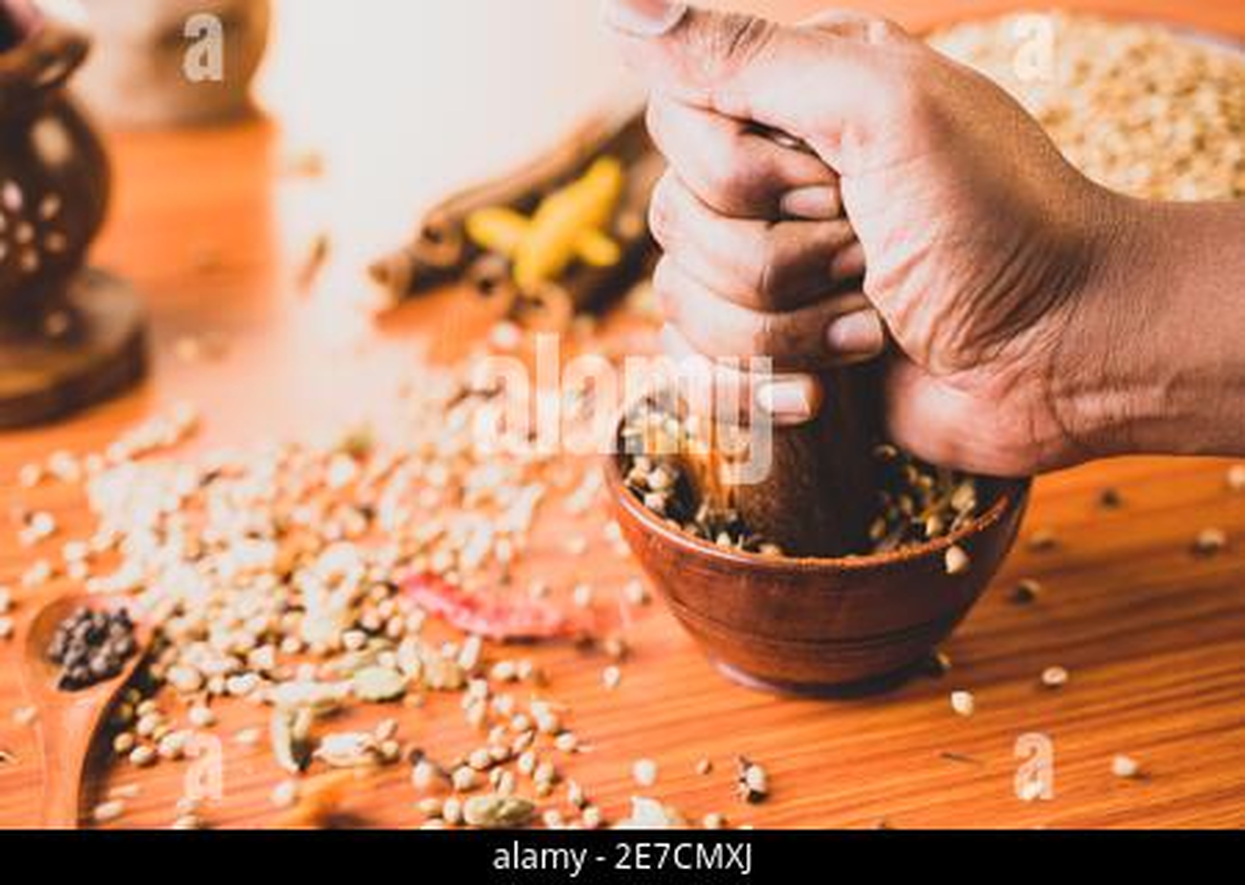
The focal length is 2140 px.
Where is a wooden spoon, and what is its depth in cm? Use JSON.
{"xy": [70, 706], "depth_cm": 53.0}
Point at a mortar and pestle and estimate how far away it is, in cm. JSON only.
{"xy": [817, 565], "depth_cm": 48.7}
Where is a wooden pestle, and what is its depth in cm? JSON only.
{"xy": [803, 468], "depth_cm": 51.5}
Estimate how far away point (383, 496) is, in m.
0.61
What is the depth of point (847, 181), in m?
0.49
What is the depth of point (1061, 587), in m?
0.57
